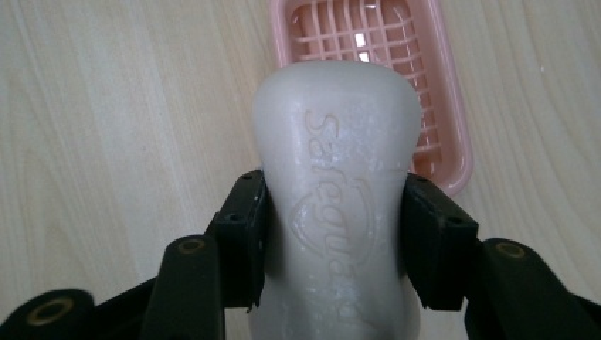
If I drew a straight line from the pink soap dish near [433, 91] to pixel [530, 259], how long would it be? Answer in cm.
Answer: 11.5
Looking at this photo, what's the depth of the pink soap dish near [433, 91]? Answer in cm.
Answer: 15.8
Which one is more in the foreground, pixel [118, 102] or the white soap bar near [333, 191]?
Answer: white soap bar near [333, 191]
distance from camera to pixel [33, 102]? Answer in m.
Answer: 0.174
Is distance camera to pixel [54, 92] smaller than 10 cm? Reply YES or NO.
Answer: NO
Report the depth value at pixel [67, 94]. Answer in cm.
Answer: 17.5
